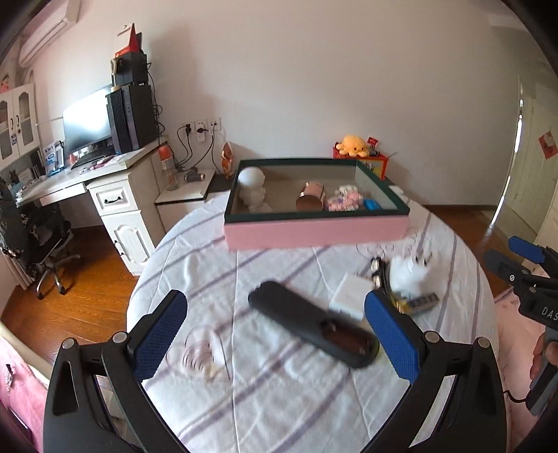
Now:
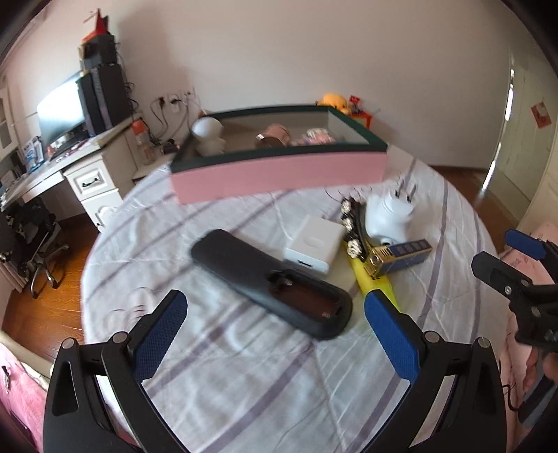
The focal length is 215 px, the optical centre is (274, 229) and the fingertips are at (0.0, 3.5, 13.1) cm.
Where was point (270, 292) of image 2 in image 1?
[321, 334]
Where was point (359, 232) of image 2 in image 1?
[385, 287]
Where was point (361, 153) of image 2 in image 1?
[388, 217]
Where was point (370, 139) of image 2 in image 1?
[394, 200]
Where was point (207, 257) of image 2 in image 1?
[266, 305]
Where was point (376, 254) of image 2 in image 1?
[398, 307]
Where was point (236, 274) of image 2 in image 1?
[292, 320]
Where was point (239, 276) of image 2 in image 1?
[294, 321]
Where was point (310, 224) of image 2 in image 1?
[348, 281]
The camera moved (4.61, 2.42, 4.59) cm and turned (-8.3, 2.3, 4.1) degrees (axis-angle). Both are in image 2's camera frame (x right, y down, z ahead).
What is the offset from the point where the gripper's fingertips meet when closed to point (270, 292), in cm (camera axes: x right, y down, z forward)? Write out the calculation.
In image 1: (321, 334)
Lens distortion: too large to triangulate
Depth ≈ 15.2 cm
Right of the camera = (x - centre x) · depth / focal length = (270 - 274) · 15.2 / 215 = -0.3 cm
Down from the camera = (y - centre y) · depth / focal length = (292 - 229) · 15.2 / 215 = 4.5 cm
Offset = (right, down, depth) - fingertips = (-0.3, 4.5, 15.2) - (0.0, 3.5, 13.1) = (-0.3, 1.0, 2.1) cm
If I closed now, would that point be between the fingertips? no
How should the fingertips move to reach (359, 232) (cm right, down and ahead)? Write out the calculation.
In image 1: (385, 287)
Lens distortion: too large to triangulate
Depth ≈ 18.3 cm
Right of the camera ≈ 7.7 cm
Down from the camera ≈ 0.3 cm
Offset = (right, down, depth) - fingertips = (7.7, 0.3, 18.3) - (0.0, 3.5, 13.1) = (7.7, -3.2, 5.2) cm
If I closed now, would that point be between the fingertips? no
